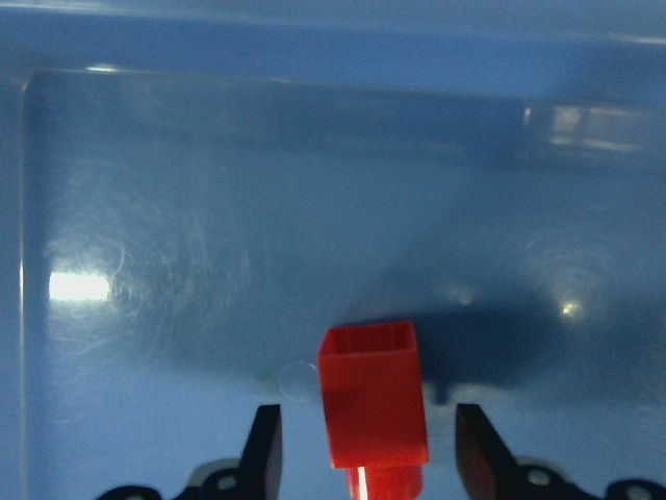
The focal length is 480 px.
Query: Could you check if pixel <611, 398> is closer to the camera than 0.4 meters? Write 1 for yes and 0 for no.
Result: 1
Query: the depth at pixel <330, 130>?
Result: 0.168 meters
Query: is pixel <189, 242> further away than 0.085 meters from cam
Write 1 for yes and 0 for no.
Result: 1
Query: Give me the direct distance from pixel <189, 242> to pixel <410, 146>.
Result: 0.087 meters
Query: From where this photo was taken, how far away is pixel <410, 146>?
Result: 0.167 meters
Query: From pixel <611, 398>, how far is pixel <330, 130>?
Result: 0.139 meters
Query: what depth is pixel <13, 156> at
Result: 0.174 meters
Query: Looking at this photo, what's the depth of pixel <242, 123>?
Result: 0.170 meters
